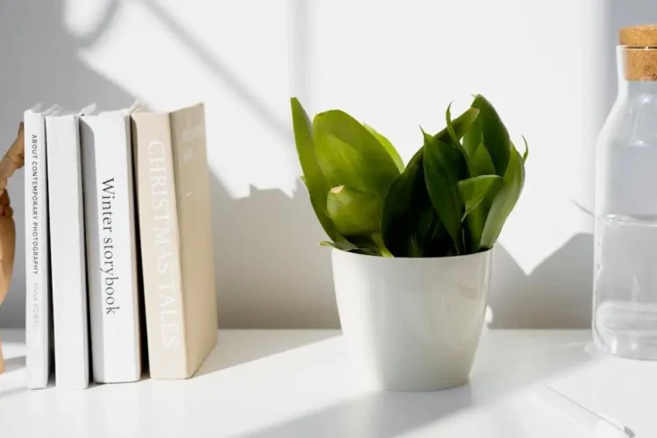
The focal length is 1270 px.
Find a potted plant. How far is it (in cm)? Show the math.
Position in the image: (412, 237)
Edge pixels: (420, 390), (422, 132)
Size in the image = sqrt((422 - 420)**2 + (390 - 132)**2) = 258 px
Actual size ~ 19.5 cm
Distance = focal length * actual size / size in the image = 1270 * 19.5 / 258 = 96.0 cm
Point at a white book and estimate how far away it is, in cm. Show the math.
Position in the image: (37, 250)
Edge pixels: (37, 106), (39, 387)
Size in the image = sqrt((39 - 37)**2 + (387 - 106)**2) = 281 px
Actual size ~ 21.9 cm
Distance = focal length * actual size / size in the image = 1270 * 21.9 / 281 = 99.0 cm
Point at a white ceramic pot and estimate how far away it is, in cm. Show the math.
Position in the image: (413, 316)
Edge pixels: (337, 306), (481, 327)
Size in the image = sqrt((481 - 337)**2 + (327 - 306)**2) = 146 px
Actual size ~ 11.0 cm
Distance = focal length * actual size / size in the image = 1270 * 11.0 / 146 = 95.7 cm
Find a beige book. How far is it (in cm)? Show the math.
Position in the image: (174, 238)
Edge pixels: (172, 112), (182, 377)
Size in the image = sqrt((182 - 172)**2 + (377 - 112)**2) = 265 px
Actual size ~ 20.9 cm
Distance = focal length * actual size / size in the image = 1270 * 20.9 / 265 = 100.2 cm
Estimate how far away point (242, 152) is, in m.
1.178
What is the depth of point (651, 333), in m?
1.074
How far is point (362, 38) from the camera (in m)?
1.153
